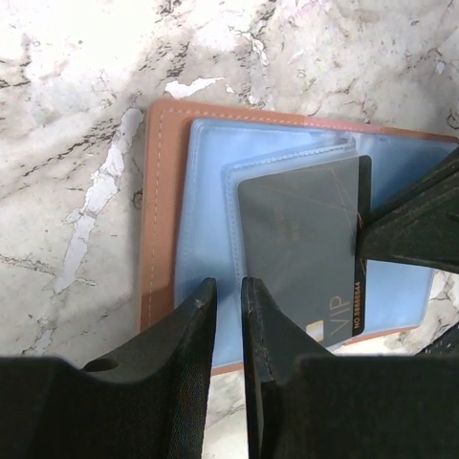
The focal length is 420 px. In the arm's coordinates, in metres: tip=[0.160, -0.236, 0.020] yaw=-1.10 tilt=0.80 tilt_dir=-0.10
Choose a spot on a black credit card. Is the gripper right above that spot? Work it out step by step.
Black credit card: pixel (303, 205)
Going straight down, the gripper lands at: (224, 283)
Error right in the image ~ 0.032 m
Error up in the image ~ 0.027 m
Image right, in the arm's axes = (cos(yaw), sin(yaw)) = (cos(-1.10), sin(-1.10)) = (0.454, -0.891)
Image up, in the arm's axes = (-sin(yaw), cos(yaw)) = (0.891, 0.454)
Move = error right * image right + error up * image up = 0.032 * (0.454, -0.891) + 0.027 * (0.891, 0.454) = (0.039, -0.016) m
Target = tip + move = (0.160, -0.236) + (0.039, -0.016) = (0.199, -0.252) m
Distance to move = sqrt(0.039**2 + (-0.016)**2) = 0.042 m
Lined up (within 0.02 m)? 0.042 >= 0.02, so no
